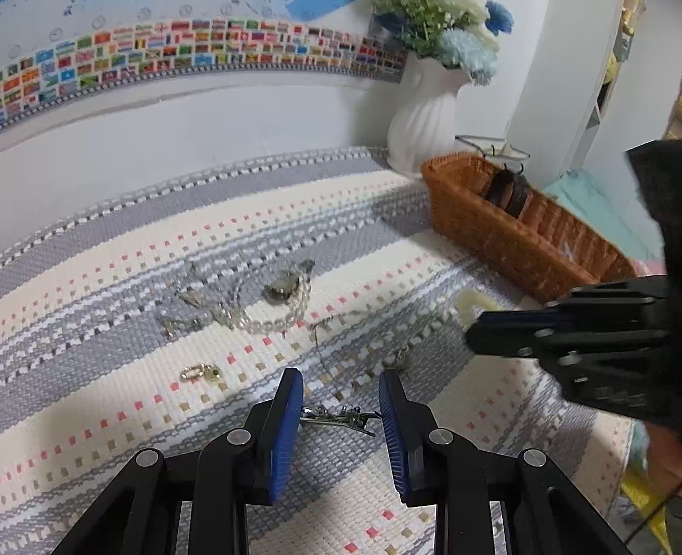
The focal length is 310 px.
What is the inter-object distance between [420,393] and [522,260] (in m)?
0.16

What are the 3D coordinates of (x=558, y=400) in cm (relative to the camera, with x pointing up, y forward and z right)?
(-9.4, 18.7, 17.2)

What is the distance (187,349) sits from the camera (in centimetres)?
17.1

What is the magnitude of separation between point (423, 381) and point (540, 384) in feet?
0.35

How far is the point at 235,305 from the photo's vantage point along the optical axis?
204mm

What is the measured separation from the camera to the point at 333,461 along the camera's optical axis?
14.1 cm

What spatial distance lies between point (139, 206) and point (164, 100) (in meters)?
0.11

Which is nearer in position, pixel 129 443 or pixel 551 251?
pixel 129 443

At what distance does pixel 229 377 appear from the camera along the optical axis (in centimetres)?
16.5

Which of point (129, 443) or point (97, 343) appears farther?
point (97, 343)

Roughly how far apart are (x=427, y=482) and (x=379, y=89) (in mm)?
474

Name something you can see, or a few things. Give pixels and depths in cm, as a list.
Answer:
- small gold clasp [201, 372]: 16.2 cm
- silver hair clip [338, 419]: 15.7 cm

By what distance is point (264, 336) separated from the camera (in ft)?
0.63

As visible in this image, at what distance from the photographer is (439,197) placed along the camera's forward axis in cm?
27.7

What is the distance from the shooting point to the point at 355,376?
0.18m

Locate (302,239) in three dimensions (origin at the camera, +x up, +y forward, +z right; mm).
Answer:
(33, 270, -34)

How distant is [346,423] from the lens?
0.15m

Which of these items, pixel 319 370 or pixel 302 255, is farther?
pixel 302 255
